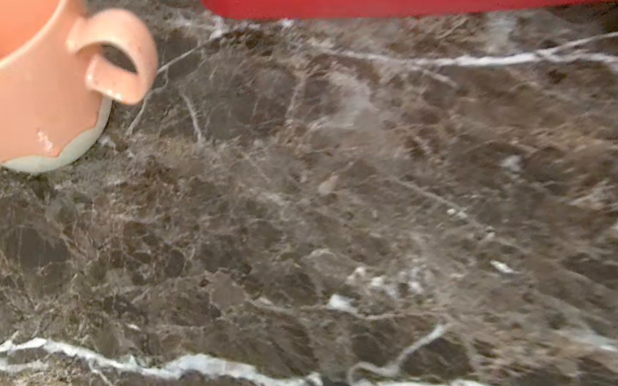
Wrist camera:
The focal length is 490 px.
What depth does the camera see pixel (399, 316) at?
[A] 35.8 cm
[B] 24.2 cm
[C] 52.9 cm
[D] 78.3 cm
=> [B] 24.2 cm
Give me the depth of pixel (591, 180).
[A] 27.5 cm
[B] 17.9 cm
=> [A] 27.5 cm
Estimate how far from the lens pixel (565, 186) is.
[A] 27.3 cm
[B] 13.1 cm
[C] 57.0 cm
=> [A] 27.3 cm
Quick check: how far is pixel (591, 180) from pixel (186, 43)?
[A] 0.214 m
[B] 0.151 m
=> [A] 0.214 m
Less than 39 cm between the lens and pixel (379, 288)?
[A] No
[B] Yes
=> [B] Yes
